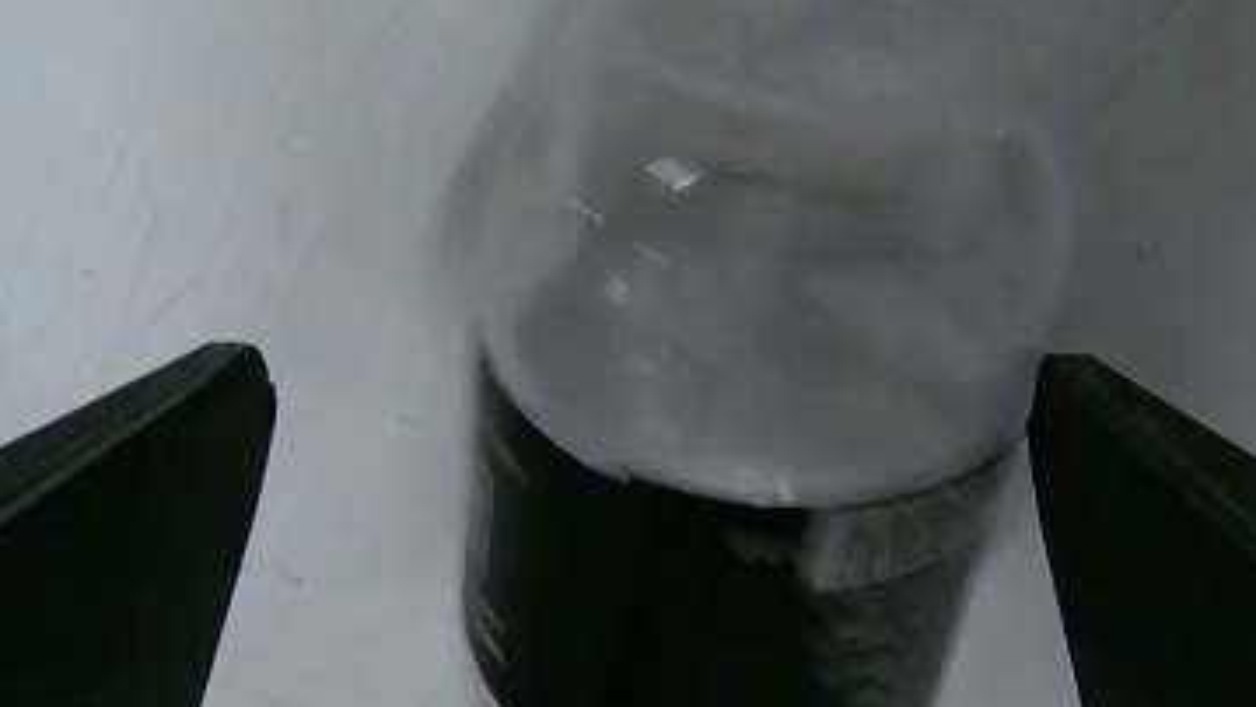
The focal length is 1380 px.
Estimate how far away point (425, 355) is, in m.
0.20
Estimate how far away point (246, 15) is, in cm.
18.0
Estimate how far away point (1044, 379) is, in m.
0.15
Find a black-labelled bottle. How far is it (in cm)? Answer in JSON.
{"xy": [697, 442], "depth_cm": 13.5}
